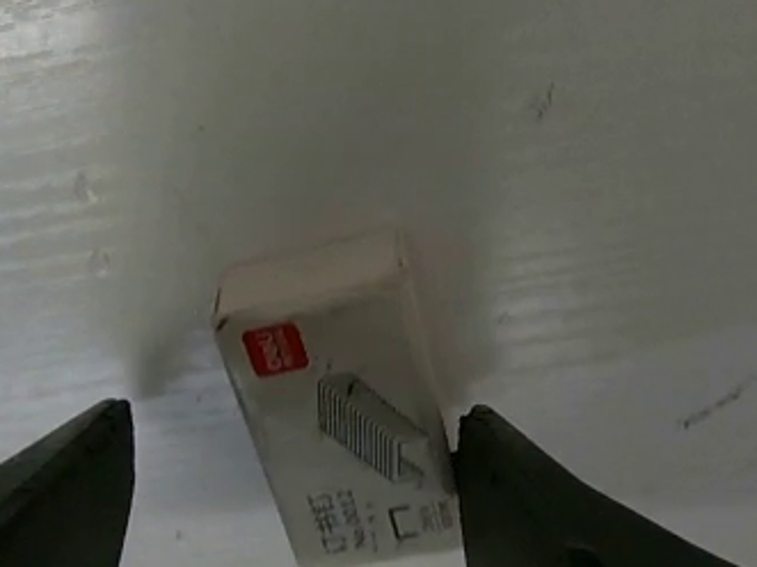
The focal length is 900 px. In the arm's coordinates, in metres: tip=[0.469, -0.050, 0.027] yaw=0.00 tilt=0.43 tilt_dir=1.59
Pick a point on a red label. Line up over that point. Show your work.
Red label: pixel (273, 348)
Spot straight below the gripper: (291, 424)
Gap right in the image ≈ -0.002 m
Gap up in the image ≈ 0.019 m
Image right, in the arm's axes = (cos(yaw), sin(yaw)) = (cos(0.00), sin(0.00)) = (1.000, 0.000)
Image up, in the arm's axes = (-sin(yaw), cos(yaw)) = (0.000, 1.000)
Move = gap right × image right + gap up × image up = -0.002 × (1.000, 0.000) + 0.019 × (0.000, 1.000) = (-0.002, 0.019) m
Target = tip + move = (0.469, -0.050) + (-0.002, 0.019) = (0.467, -0.031) m
Length of the move = √((-0.002)² + 0.019²) = 0.019 m
Lined up already (within 0.02 m)? 0.019 < 0.02, so yes
